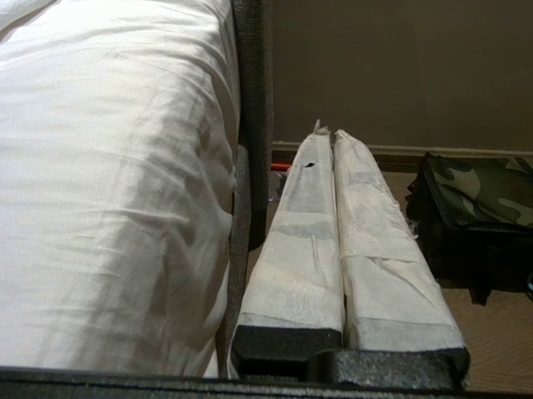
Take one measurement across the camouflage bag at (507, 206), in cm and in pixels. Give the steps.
Real span ~ 26.3 cm
Opposite edges: (500, 289), (512, 158)
Apparent span = sqrt((512 - 500)**2 + (289 - 158)**2) = 132 px
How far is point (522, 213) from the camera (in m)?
0.78
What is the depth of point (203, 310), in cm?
36.1
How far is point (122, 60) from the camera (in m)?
0.36
